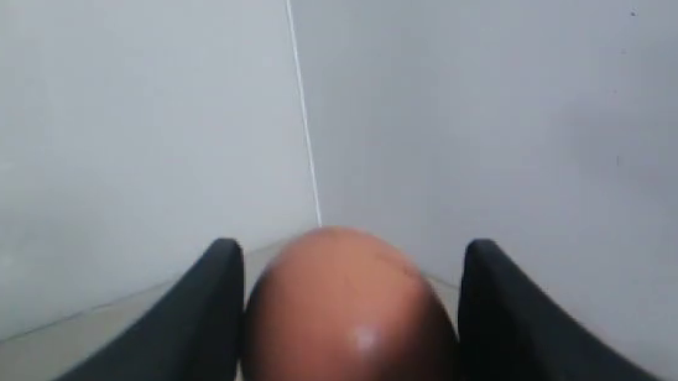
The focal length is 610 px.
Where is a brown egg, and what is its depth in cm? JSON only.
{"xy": [349, 361], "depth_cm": 9.7}
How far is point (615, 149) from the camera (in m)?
0.482
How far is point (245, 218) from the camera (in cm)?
85.4
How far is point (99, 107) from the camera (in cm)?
72.6
